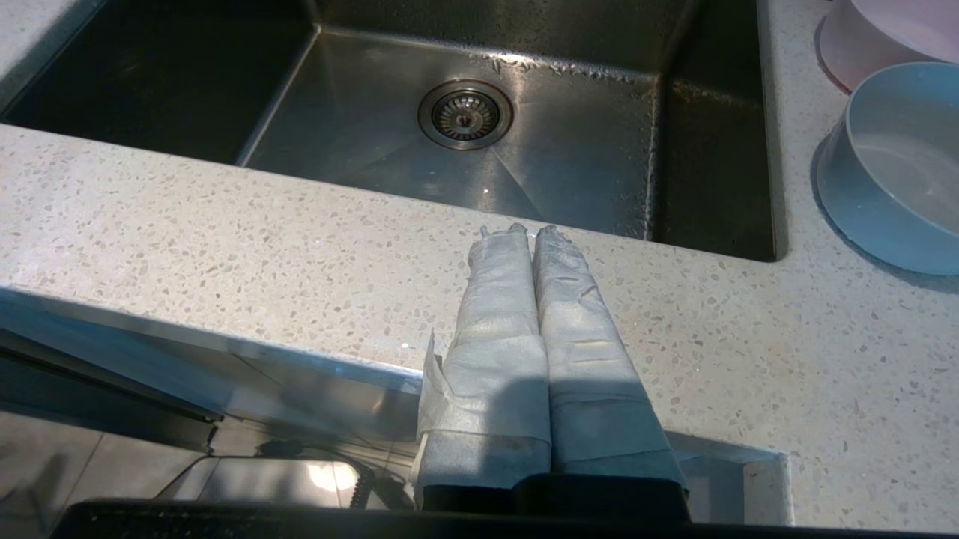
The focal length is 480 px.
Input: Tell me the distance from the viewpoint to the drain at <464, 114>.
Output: 59.9 cm
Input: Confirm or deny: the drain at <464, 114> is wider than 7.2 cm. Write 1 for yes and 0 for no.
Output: 1
